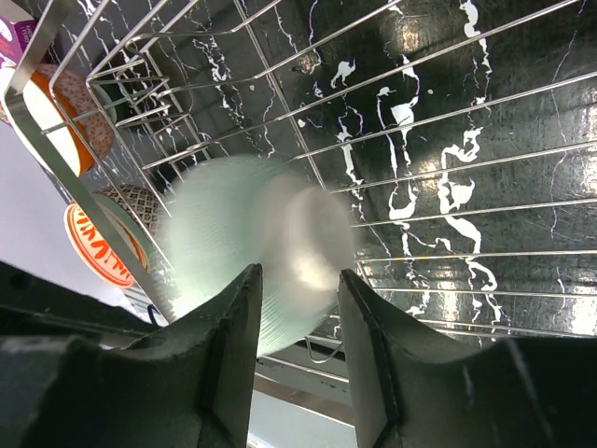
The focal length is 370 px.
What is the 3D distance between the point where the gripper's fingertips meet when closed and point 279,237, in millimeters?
33

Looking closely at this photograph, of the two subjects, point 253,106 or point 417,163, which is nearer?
point 417,163

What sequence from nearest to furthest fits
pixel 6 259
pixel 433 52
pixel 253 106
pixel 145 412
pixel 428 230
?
1. pixel 145 412
2. pixel 433 52
3. pixel 428 230
4. pixel 253 106
5. pixel 6 259

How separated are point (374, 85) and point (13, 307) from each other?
222 mm

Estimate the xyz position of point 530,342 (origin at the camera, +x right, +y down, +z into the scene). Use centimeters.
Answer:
(2.1, 1.1, 3.4)

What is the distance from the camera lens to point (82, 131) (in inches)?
13.81

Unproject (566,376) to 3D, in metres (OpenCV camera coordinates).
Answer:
(0.023, 0.013, 0.031)

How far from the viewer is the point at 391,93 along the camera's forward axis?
22.5 cm

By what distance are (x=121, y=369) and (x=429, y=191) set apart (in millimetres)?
237

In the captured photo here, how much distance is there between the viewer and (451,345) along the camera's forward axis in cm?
7.3

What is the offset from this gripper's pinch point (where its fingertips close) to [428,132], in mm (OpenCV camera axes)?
(80, -79, 76)

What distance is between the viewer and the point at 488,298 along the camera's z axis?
0.893ft

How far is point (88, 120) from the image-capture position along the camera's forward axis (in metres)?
0.353

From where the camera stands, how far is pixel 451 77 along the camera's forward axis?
0.200 metres

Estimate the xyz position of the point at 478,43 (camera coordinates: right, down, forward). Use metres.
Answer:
(0.090, -0.094, 0.184)

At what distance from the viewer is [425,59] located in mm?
202

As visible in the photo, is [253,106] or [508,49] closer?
[508,49]

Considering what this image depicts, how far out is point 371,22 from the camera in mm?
207

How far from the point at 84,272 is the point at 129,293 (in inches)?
3.81

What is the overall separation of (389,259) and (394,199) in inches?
2.42

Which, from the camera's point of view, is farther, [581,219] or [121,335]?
[581,219]

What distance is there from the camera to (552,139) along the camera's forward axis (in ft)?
0.625

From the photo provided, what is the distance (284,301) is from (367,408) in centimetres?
9.7

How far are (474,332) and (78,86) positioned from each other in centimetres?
42.7

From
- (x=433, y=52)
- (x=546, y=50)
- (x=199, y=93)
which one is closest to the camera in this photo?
(x=546, y=50)

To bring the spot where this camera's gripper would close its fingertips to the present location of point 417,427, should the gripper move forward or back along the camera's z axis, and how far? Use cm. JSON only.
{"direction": "back", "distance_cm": 9.2}

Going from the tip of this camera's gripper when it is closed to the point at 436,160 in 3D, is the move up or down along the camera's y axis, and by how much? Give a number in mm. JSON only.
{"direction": "up", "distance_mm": 63}
